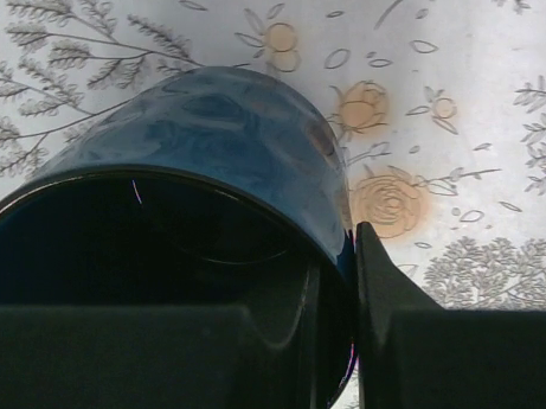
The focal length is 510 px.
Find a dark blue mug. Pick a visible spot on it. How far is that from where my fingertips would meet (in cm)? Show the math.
Where the fingertips would meet: pixel (342, 226), depth: about 14.9 cm
Dark blue mug: pixel (201, 174), depth: about 9.6 cm
Ahead = object depth - fingertip depth = 9.6 - 14.9 = -5.3 cm
Right of the fingertips: about -2.6 cm
Down from the fingertips: about -1.6 cm
Distance = sqrt(ahead^2 + right^2 + down^2) = sqrt((-5.3)^2 + (-2.6)^2 + (-1.6)^2) = 6.1 cm
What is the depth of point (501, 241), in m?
0.200
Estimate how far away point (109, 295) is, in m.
0.143
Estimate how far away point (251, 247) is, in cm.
16.9
